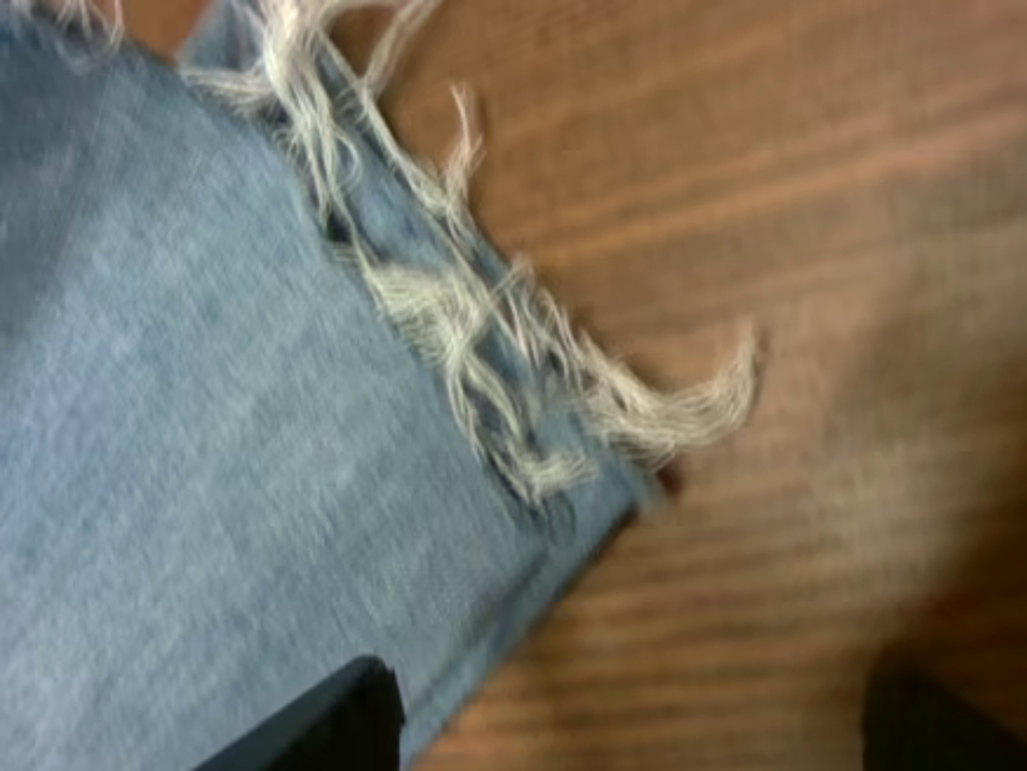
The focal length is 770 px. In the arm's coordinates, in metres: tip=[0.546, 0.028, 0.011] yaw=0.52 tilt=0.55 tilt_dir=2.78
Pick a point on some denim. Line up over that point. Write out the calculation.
Denim: at (200, 508)
Spot straight below the gripper: (678, 653)
Gap right in the picture ~ -0.102 m
Gap up in the picture ~ 0.016 m
Picture right, in the arm's axes = (cos(yaw), sin(yaw)) = (cos(0.52), sin(0.52)) = (0.868, 0.497)
Picture up, in the arm's axes = (-sin(yaw), cos(yaw)) = (-0.497, 0.868)
Move = gap right * picture right + gap up * picture up = -0.102 * (0.868, 0.497) + 0.016 * (-0.497, 0.868) = (-0.096, -0.037) m
New position = tip + move = (0.546, 0.028) + (-0.096, -0.037) = (0.450, -0.009) m
Distance to move = sqrt((-0.096)**2 + (-0.037)**2) = 0.103 m
Lined up already (within 0.02 m)? 0.103 >= 0.02, so no
